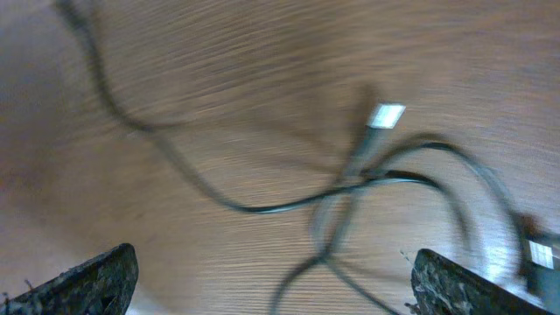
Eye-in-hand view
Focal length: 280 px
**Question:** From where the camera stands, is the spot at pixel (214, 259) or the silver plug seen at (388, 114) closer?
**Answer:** It's the silver plug seen at (388, 114).

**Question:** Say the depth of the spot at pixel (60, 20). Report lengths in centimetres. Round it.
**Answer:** 20 cm.

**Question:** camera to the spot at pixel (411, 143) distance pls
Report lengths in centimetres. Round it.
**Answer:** Maybe 15 cm.

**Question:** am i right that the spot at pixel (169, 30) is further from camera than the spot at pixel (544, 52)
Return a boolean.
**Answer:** true

